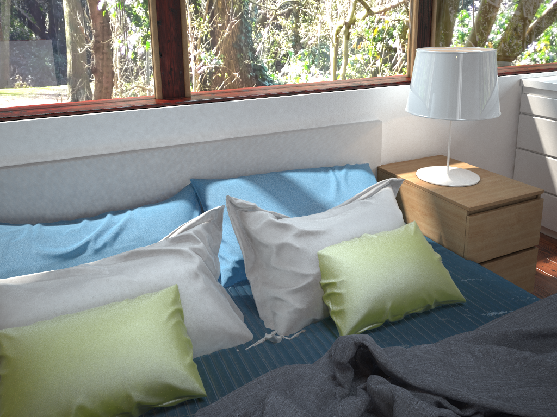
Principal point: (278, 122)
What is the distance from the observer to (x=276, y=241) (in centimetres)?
157

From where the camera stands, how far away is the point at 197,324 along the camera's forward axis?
1.36 m

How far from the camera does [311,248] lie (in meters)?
1.56

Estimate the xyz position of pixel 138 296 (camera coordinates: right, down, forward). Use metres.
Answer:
(-0.40, 0.50, 1.36)

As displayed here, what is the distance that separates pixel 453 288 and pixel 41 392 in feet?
3.97

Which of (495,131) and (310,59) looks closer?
(310,59)

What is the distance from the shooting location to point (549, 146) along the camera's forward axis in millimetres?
2624

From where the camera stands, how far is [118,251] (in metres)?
1.59

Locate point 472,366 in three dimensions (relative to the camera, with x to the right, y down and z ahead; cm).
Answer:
(46, 57, 112)

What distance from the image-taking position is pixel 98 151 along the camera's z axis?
71.9 inches

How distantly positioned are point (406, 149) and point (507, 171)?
2.66 ft

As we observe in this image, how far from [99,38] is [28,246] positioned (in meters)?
0.82

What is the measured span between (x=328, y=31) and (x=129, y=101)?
3.27 feet

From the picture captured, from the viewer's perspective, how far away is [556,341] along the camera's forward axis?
1.23 metres

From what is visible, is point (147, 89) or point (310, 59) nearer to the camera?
point (147, 89)

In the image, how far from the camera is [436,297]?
1.51 m

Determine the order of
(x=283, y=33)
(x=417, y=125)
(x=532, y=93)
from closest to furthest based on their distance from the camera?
(x=283, y=33), (x=417, y=125), (x=532, y=93)

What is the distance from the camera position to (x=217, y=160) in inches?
78.8

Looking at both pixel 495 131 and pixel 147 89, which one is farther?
pixel 495 131

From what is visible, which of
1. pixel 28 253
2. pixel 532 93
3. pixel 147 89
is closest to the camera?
pixel 28 253

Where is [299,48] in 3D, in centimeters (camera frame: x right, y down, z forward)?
(10, -36, 226)

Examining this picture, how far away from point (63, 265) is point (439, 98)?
153cm

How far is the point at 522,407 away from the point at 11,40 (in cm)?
191
